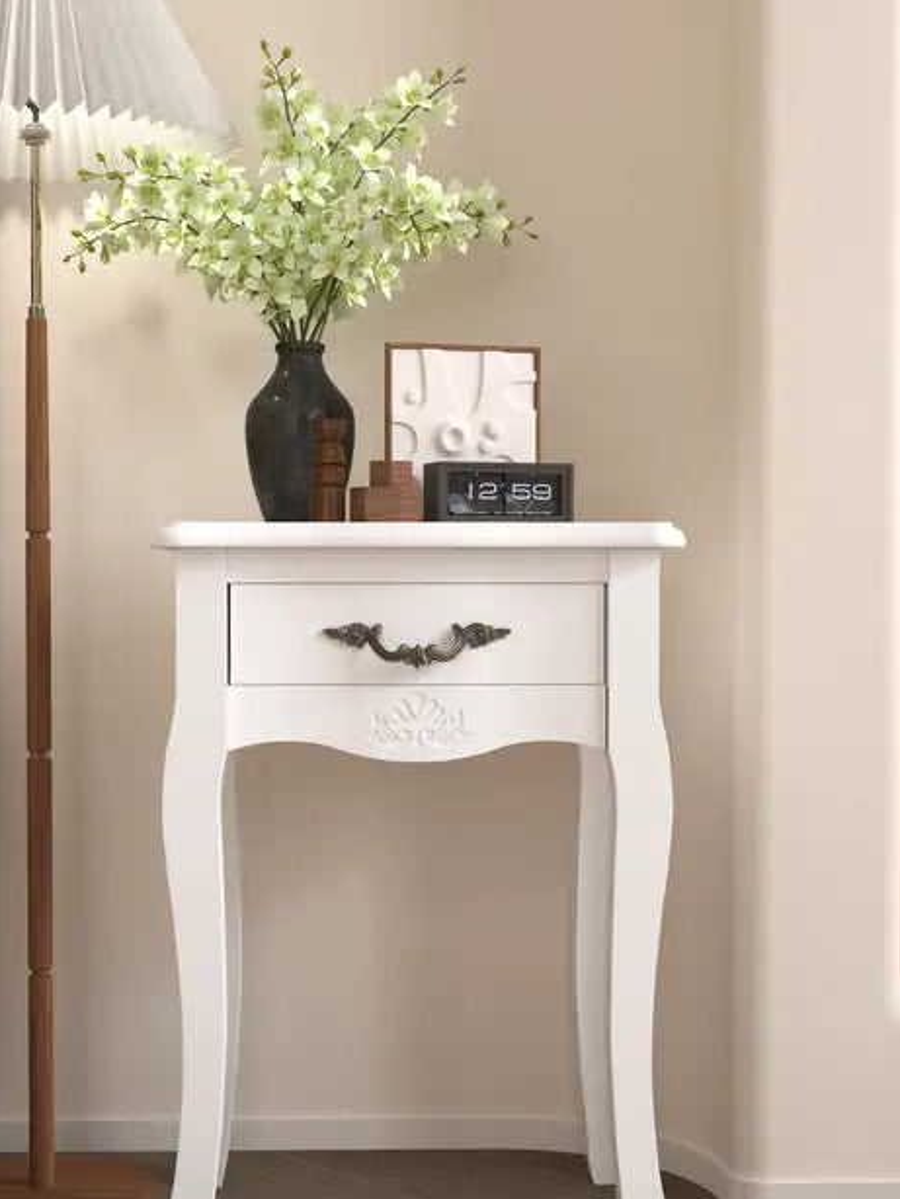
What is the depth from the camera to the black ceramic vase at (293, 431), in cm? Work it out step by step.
Edge pixels: (299, 342), (299, 522)
Physical size across the line of sight ≈ 20.1 cm
Size in the image = 522 - 342 = 180 px
Focal length ≈ 1730 px
Distance = focal length × physical size / size in the image = 1730 × 20.1 / 180 = 193.2 cm
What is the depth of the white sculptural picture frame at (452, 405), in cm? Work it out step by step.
Edge pixels: (384, 405), (539, 405)
Physical size across the line of sight ≈ 17.8 cm
Size in the image = 539 - 384 = 155 px
Distance = focal length × physical size / size in the image = 1730 × 17.8 / 155 = 198.7 cm
